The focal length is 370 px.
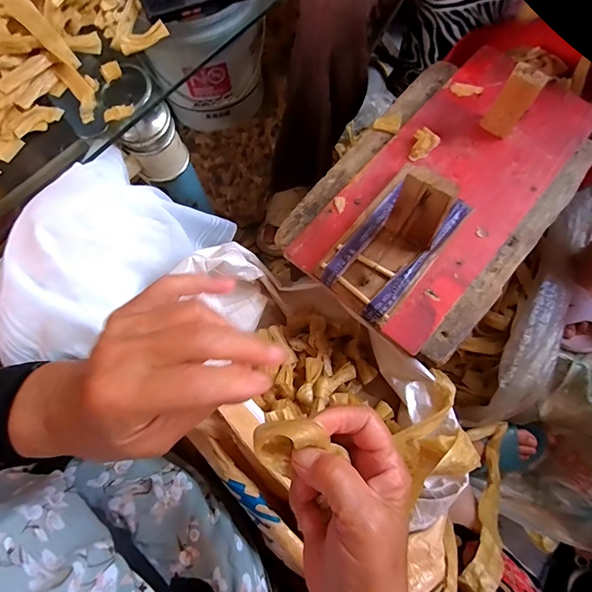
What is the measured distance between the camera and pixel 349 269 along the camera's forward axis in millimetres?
366

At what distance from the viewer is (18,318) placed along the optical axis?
0.356 meters

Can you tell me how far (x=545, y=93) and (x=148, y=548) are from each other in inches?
24.56

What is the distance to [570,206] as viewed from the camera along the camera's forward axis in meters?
0.701

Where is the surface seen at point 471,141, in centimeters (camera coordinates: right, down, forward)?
(19.8, -17.4, 42.4)

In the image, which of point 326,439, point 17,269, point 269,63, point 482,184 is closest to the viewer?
point 326,439

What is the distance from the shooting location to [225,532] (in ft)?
1.118

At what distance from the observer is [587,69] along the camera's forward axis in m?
0.570

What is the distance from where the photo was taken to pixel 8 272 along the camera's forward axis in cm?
35.7

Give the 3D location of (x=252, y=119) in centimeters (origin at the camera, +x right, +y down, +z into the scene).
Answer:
(-10.0, -40.7, 86.4)

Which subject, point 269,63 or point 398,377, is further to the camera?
point 269,63

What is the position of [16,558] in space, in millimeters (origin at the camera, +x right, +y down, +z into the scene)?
(-168, 157, 224)

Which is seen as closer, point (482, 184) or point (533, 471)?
point (482, 184)

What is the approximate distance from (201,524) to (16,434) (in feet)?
0.603

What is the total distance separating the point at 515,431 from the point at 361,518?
0.599 metres

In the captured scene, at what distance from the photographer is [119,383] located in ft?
0.586

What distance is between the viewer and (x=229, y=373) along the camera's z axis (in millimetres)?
193

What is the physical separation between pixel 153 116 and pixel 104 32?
0.381ft

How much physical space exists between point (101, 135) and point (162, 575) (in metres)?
0.452

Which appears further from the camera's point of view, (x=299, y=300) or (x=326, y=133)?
(x=326, y=133)

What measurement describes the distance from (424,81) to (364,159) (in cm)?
14.1

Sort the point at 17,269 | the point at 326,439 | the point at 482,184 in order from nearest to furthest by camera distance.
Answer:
the point at 326,439 → the point at 17,269 → the point at 482,184

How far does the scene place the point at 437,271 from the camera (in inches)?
15.12
